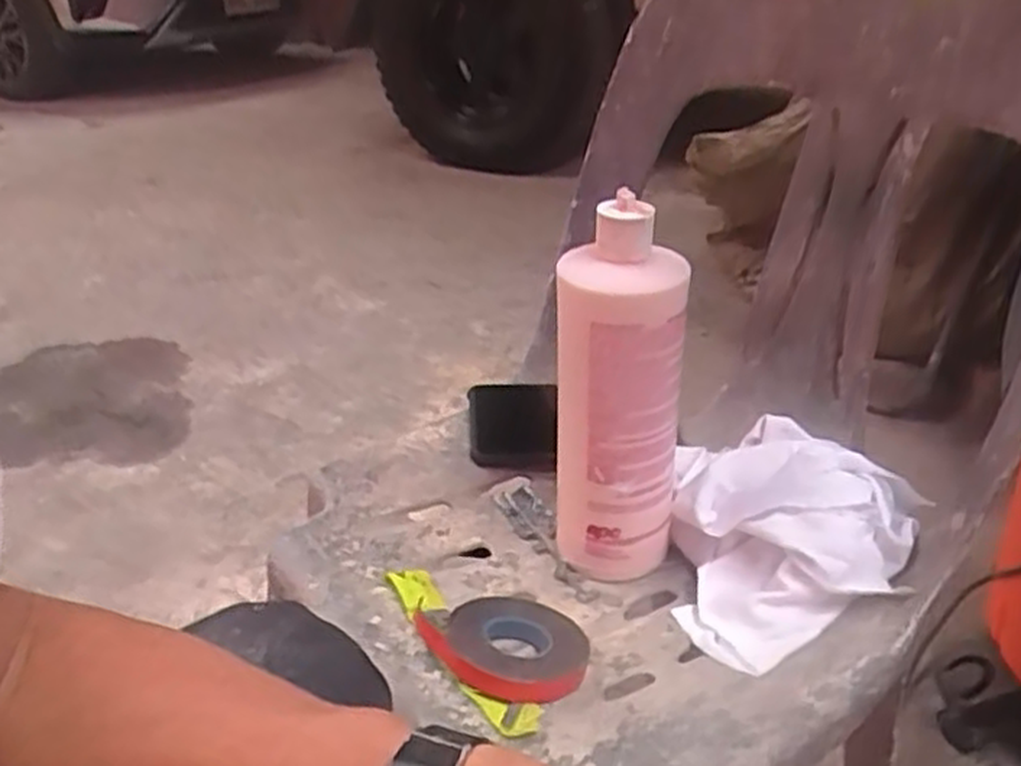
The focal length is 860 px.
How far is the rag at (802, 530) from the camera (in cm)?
56.4
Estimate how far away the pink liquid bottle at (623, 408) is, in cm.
53.4
